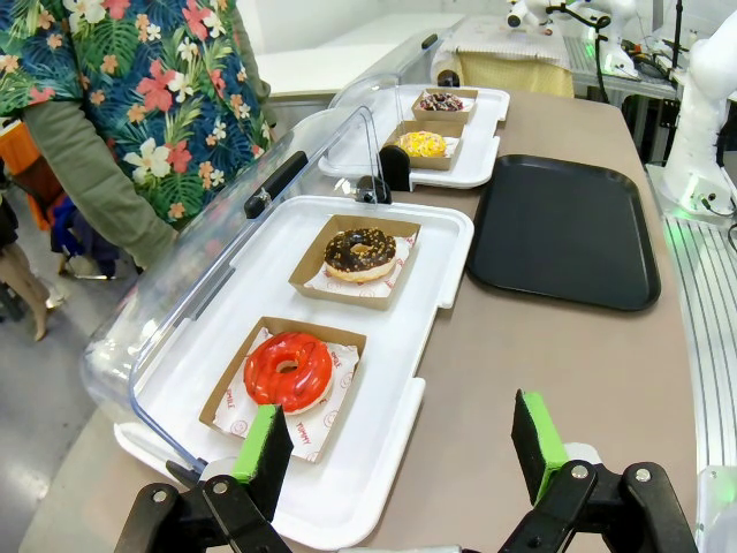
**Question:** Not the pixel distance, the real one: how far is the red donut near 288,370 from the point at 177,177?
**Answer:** 15.0 inches

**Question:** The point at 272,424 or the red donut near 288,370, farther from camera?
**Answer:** the red donut near 288,370

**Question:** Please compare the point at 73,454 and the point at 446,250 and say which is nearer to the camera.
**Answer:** the point at 446,250

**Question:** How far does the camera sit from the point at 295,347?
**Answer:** 16.5 inches

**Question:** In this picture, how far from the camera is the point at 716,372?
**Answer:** 19.9 inches

